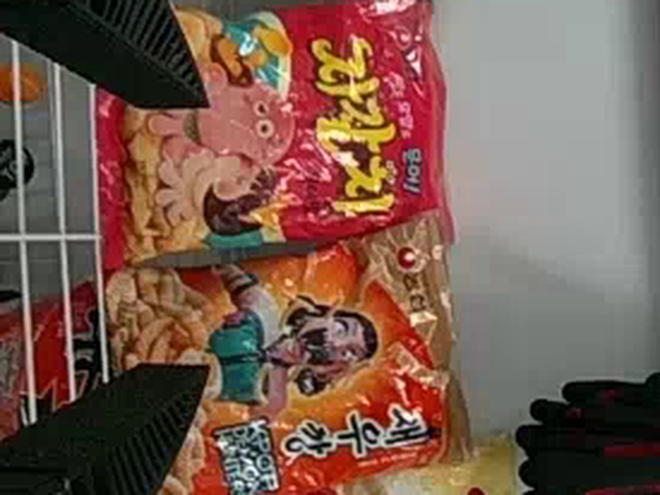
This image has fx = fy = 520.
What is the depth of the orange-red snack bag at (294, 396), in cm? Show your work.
Physical size: about 15.0 cm
Edge pixels: (271, 259), (311, 491)
Size in the image = sqrt((311 - 271)^2 + (491 - 259)^2) = 235 px
Distance = focal length * physical size / size in the image = 520 * 15.0 / 235 = 33.2 cm
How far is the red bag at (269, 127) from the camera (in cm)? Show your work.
Physical size: about 21.9 cm
Edge pixels: (100, 143), (442, 112)
Size in the image = sqrt((442 - 100)^2 + (143 - 112)^2) = 343 px
Distance = focal length * physical size / size in the image = 520 * 21.9 / 343 = 33.2 cm
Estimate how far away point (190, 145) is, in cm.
30.0
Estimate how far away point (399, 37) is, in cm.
34.9
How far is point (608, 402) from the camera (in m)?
0.305
